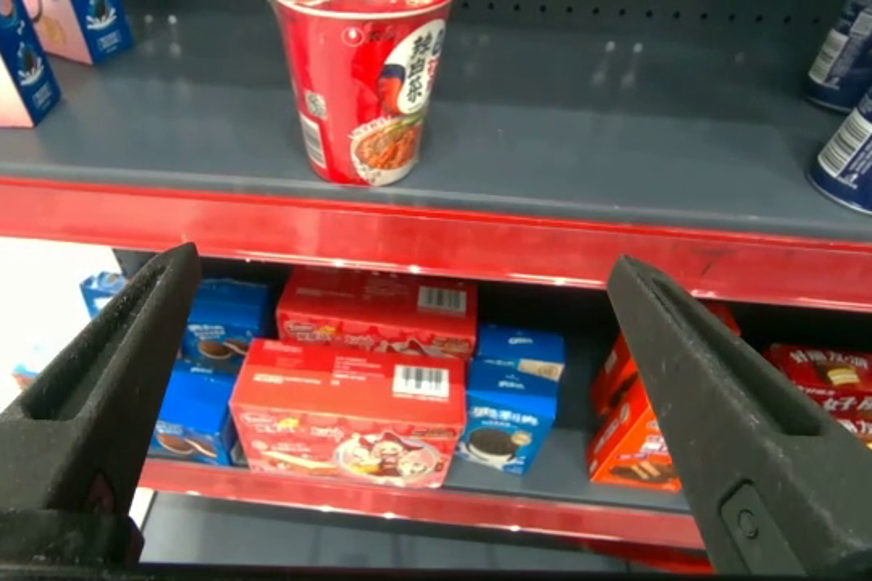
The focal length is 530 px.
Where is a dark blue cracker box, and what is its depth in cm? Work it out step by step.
Pixel: (194, 433)
Opposite edges: (192, 461), (206, 368)
Size in pixels = sqrt((206 - 192)^2 + (461 - 368)^2) = 94 px
Real size: about 11.3 cm
Distance = focal length * real size / size in pixels = 530 * 11.3 / 94 = 63.7 cm
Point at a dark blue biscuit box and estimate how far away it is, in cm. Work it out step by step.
Pixel: (517, 363)
Opposite edges: (467, 392), (556, 407)
Size in pixels = sqrt((556 - 467)^2 + (407 - 392)^2) = 90 px
Real size: about 9.6 cm
Distance = focal length * real size / size in pixels = 530 * 9.6 / 90 = 56.5 cm
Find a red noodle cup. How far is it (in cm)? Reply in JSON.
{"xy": [364, 42], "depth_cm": 25.9}
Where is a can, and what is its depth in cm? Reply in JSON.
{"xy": [843, 70], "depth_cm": 38.8}
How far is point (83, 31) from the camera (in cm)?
41.9
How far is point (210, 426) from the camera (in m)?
0.59
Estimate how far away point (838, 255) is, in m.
0.27
